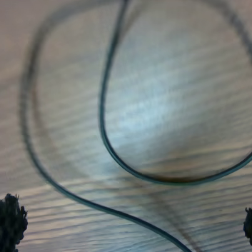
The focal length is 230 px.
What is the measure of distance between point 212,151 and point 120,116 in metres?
0.093

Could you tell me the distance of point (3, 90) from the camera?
24.4cm

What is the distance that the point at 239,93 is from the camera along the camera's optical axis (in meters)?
0.211

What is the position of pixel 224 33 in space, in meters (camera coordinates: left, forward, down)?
(-0.094, 0.214, -0.089)

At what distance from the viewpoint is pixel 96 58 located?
231mm

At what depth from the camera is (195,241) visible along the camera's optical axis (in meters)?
0.213

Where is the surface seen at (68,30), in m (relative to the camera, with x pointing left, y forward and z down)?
(0.058, 0.236, -0.096)

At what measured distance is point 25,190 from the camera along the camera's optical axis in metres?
0.238

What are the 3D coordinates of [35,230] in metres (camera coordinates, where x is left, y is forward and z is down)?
(0.090, 0.236, 0.104)

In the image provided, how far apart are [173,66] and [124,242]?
17.5 centimetres

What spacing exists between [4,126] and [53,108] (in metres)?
0.054

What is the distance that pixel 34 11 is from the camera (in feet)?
0.793

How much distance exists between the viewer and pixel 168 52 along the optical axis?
0.726 feet

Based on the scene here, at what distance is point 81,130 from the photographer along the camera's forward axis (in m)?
0.231

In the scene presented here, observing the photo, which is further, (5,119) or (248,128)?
(5,119)

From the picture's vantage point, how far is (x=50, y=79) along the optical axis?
0.779ft

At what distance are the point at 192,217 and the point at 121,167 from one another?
8.1 centimetres

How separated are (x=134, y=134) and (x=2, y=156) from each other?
136mm

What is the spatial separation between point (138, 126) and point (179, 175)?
61 mm

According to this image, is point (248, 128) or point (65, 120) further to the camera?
point (65, 120)
